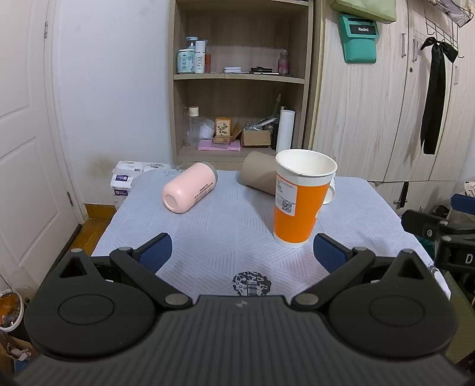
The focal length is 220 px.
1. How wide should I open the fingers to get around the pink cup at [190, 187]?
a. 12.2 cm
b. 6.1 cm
b
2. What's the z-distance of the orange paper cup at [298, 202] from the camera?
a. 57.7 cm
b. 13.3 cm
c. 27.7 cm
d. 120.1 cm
c
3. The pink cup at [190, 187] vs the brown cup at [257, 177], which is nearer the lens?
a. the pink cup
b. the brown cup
a
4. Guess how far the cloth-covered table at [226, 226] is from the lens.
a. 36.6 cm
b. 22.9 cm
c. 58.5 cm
a
